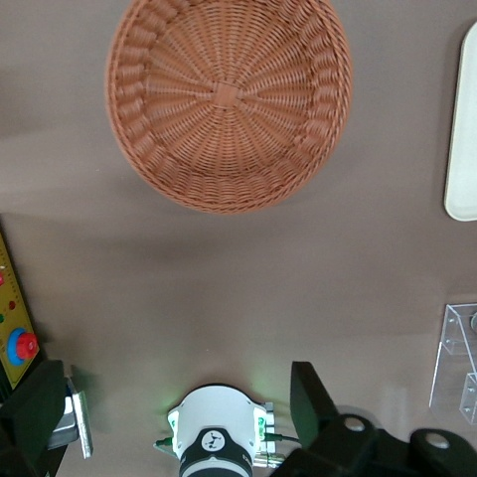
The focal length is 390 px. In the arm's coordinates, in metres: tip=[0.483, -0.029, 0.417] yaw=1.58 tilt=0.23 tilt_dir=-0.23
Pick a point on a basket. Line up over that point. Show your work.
Basket: at (230, 99)
Going straight down, the gripper lands at: (213, 170)
Gap right in the image ≈ 0.022 m
Gap up in the image ≈ 0.093 m
Image right, in the arm's axes = (cos(yaw), sin(yaw)) = (cos(1.58), sin(1.58)) = (-0.009, 1.000)
Image up, in the arm's axes = (-sin(yaw), cos(yaw)) = (-1.000, -0.009)
Move = gap right × image right + gap up × image up = 0.022 × (-0.009, 1.000) + 0.093 × (-1.000, -0.009) = (-0.093, 0.021) m
New position = tip + move = (0.483, -0.029) + (-0.093, 0.021) = (0.390, -0.008) m
Distance to move = √((-0.093)² + 0.021²) = 0.095 m
Lined up to begin with (within 0.02 m)? 0.095 ≥ 0.02, so no
